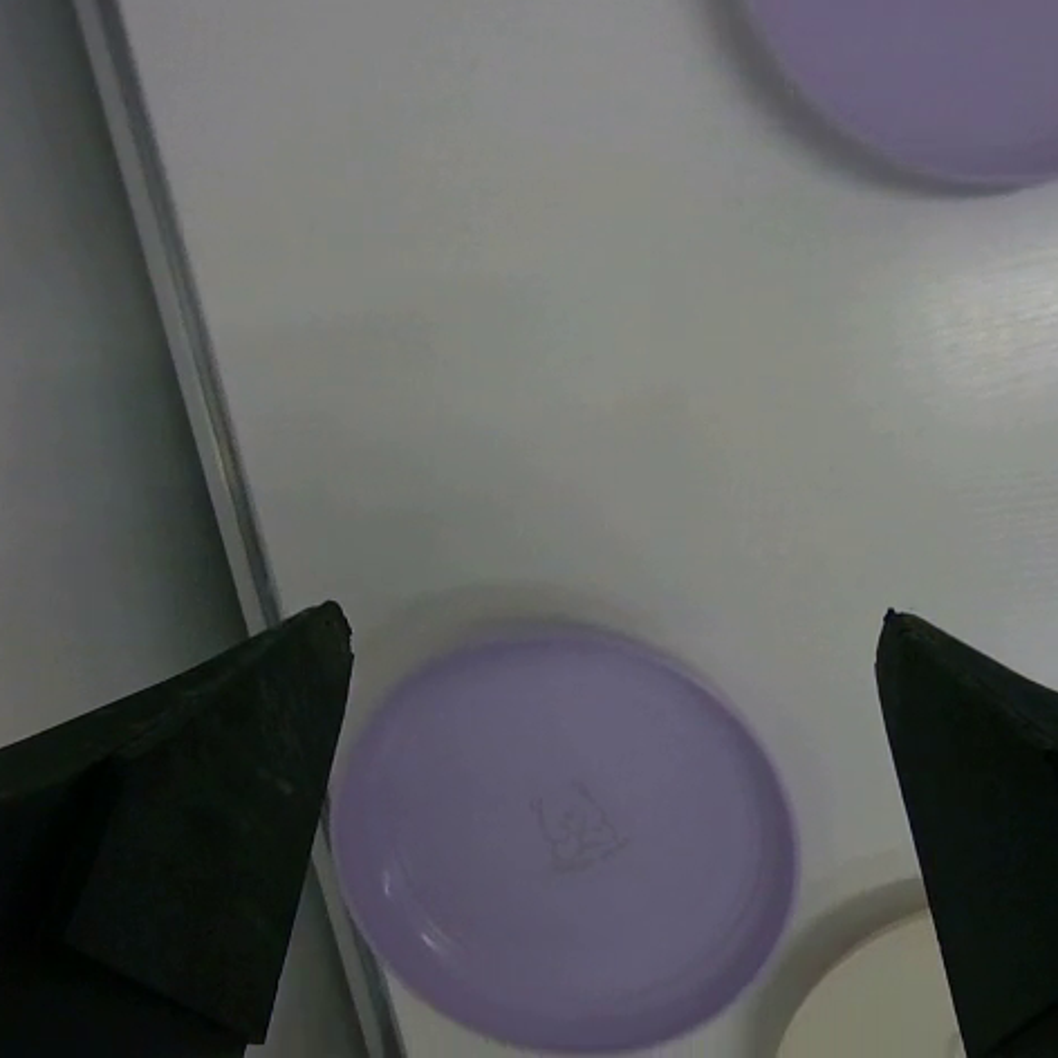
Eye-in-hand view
From the image, the width of the lilac plate at (563, 828) is estimated at 19 cm.
The distance from the camera to the lilac plate at (563, 828) is 38 cm.
